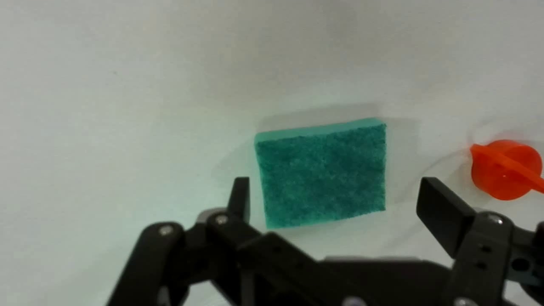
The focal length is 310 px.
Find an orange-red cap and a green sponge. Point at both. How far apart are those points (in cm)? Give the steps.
Orange-red cap: pixel (505, 169), depth ≈ 21.1 cm
Green sponge: pixel (323, 174), depth ≈ 19.5 cm
Offset in the image plane ≈ 12.5 cm
Depth offset = 21.1 - 19.5 = 1.6 cm
Straight-line distance = sqrt(offset in the image plane^2 + depth offset^2) = sqrt(12.5^2 + 1.6^2) = 12.6 cm
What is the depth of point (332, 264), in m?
0.09
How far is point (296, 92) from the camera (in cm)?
20.0
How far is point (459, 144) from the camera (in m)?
0.22
